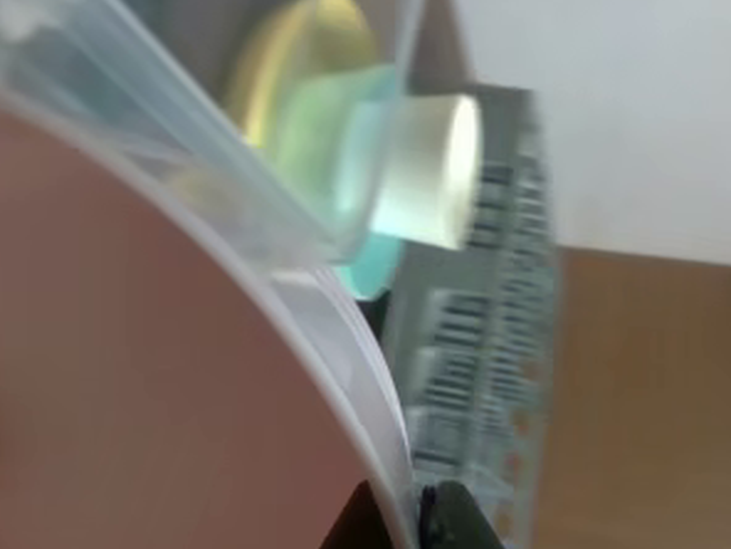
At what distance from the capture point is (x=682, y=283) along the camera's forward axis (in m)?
1.121

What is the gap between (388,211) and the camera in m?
0.386

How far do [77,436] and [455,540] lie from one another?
7.5 cm

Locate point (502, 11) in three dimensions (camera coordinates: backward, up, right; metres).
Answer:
(-0.720, 0.241, 0.126)

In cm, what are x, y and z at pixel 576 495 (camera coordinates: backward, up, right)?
(-106.6, -29.3, 28.2)

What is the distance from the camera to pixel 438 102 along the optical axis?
15.06 inches

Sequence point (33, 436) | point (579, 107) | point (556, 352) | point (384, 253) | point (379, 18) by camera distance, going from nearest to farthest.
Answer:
point (33, 436), point (384, 253), point (379, 18), point (579, 107), point (556, 352)

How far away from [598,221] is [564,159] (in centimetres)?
16.8

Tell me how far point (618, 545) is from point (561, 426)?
0.543 ft

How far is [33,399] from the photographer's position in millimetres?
128

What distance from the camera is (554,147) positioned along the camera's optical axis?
0.934m

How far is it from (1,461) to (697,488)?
105.4 centimetres

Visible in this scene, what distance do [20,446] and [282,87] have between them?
0.881 ft

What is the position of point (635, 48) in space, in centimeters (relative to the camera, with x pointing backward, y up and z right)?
(-72.6, 21.1, 25.2)

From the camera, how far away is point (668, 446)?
105.7 cm

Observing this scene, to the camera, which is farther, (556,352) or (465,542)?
(556,352)

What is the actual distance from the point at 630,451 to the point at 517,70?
0.552m

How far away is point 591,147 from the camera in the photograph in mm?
914

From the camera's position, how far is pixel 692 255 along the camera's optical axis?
1.136 meters

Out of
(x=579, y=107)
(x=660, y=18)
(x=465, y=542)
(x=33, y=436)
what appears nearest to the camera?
(x=465, y=542)

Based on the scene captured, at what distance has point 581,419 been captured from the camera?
109.8cm

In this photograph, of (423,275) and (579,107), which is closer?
(423,275)
